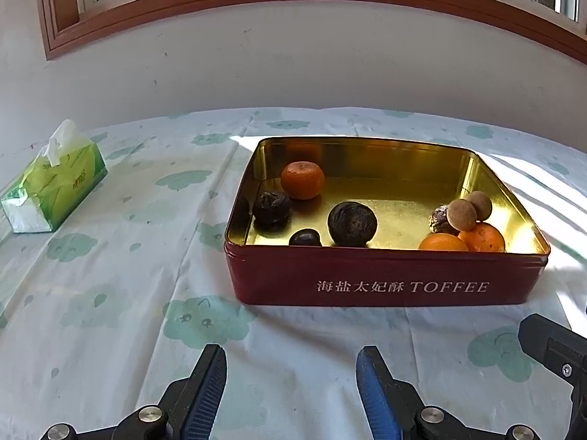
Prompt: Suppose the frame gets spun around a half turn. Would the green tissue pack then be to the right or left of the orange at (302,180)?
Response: right

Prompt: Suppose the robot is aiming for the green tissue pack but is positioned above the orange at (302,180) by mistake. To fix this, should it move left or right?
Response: left

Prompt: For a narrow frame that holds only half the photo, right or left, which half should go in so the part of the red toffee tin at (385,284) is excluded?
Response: left

